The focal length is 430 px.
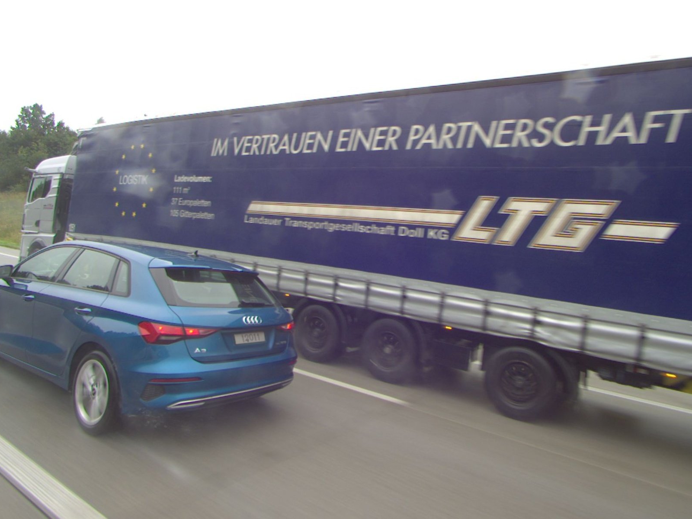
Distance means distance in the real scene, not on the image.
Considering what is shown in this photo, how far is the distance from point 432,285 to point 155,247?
623 cm

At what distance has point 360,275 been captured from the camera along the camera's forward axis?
6.18 m

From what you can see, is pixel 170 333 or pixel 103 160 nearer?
pixel 170 333

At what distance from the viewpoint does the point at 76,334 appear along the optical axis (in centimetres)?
337

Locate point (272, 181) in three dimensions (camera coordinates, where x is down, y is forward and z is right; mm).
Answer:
(-1277, 7411, -1251)

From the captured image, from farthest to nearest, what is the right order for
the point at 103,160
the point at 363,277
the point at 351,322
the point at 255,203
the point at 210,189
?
the point at 103,160, the point at 210,189, the point at 255,203, the point at 363,277, the point at 351,322

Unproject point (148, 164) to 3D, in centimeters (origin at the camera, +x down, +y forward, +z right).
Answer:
(-196, 952, -423)

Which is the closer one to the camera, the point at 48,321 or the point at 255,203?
the point at 48,321

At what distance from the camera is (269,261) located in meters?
7.26

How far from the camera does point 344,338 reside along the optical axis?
107 inches

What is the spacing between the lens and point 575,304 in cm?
461

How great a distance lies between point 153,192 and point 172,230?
3.96 feet

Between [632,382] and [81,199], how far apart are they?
1257cm

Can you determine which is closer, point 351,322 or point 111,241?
point 351,322

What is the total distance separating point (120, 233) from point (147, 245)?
1.09 meters

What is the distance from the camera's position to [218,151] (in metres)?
8.25

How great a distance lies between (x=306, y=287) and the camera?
286 cm

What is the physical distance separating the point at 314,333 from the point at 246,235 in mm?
5230

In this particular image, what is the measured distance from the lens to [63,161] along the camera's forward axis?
1180 centimetres

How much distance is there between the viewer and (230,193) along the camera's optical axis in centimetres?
802

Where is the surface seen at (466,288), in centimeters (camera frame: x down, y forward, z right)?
(35, 532, 152)

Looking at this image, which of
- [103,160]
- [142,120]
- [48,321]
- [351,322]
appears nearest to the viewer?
[351,322]

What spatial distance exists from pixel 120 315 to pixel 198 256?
537cm
